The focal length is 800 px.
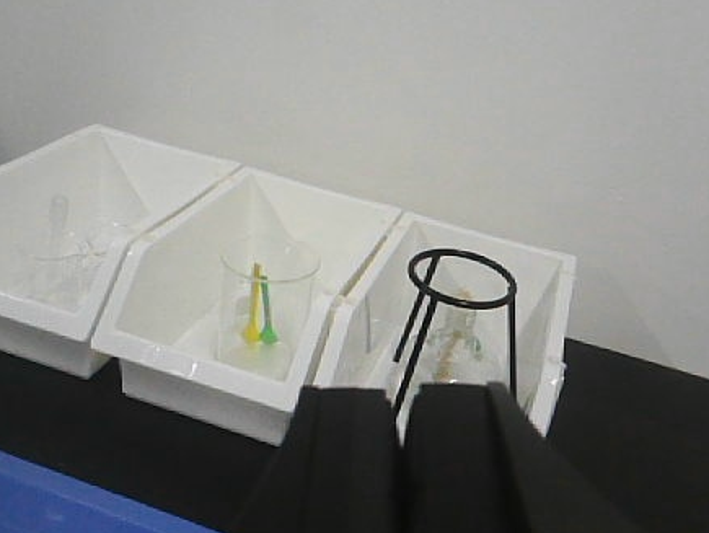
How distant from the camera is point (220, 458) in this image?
0.57 meters

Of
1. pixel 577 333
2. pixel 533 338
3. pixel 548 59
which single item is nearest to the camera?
pixel 533 338

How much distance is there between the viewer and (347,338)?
0.56 m

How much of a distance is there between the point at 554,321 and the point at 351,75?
30.6cm

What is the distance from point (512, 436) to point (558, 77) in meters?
0.63

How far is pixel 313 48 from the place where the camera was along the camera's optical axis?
74.0 cm

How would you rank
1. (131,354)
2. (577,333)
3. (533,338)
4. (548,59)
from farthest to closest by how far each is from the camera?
(577,333) → (548,59) → (533,338) → (131,354)

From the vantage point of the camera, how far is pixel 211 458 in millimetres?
573

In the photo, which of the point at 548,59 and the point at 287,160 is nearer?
the point at 548,59

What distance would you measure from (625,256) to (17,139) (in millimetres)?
643

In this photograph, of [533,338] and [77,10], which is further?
[77,10]

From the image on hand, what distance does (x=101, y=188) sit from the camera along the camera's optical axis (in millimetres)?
778

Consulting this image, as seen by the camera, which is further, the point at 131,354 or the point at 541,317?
the point at 541,317

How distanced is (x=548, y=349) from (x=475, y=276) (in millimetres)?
107

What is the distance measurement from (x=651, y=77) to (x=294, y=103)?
32.3 cm

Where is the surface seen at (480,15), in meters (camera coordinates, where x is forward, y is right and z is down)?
(0.679, 0.107, -0.214)

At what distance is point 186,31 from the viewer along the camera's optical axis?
776 millimetres

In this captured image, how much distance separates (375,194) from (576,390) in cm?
25.9

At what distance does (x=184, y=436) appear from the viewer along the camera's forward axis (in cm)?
58.9

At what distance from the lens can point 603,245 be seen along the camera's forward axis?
2.387ft

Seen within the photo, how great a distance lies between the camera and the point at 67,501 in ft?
1.60

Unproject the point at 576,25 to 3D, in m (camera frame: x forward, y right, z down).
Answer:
(0.657, 0.183, -0.200)

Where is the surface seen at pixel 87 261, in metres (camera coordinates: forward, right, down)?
(0.743, -0.237, -0.005)
